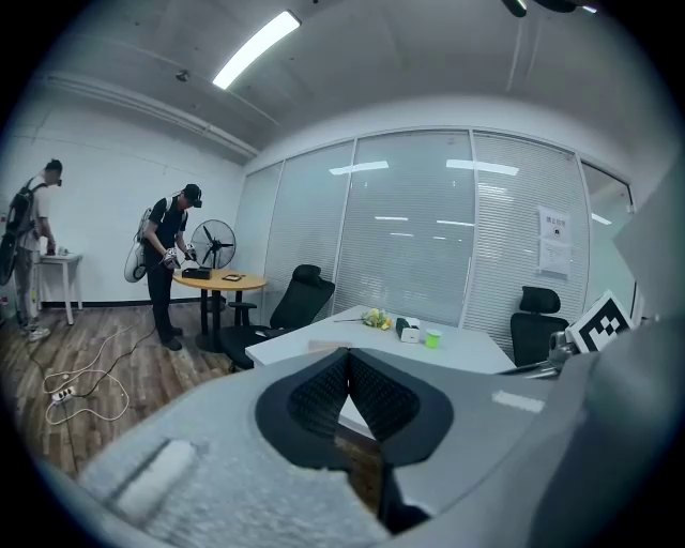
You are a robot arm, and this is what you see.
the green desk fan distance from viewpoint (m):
Not visible.
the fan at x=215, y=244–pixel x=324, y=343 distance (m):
2.47
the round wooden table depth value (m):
1.29
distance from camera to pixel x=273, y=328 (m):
1.30
